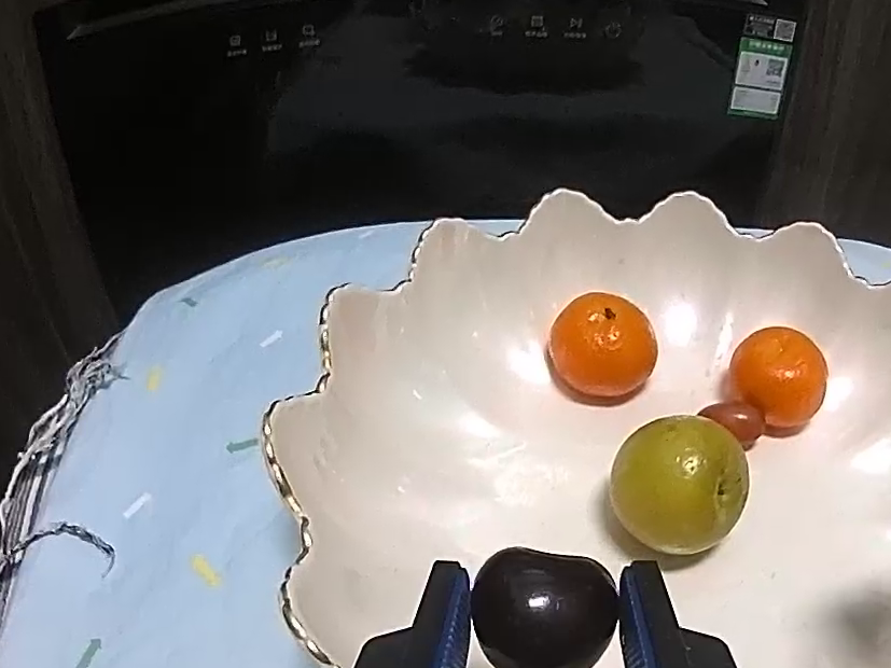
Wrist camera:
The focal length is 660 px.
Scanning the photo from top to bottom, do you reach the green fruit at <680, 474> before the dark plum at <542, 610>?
Yes
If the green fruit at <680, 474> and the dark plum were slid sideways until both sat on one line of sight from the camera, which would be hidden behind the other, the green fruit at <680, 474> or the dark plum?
The green fruit
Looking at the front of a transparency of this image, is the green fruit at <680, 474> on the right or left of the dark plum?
Right
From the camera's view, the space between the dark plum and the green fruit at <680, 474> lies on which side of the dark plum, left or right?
Right
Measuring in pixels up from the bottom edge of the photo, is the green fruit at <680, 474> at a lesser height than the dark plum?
No
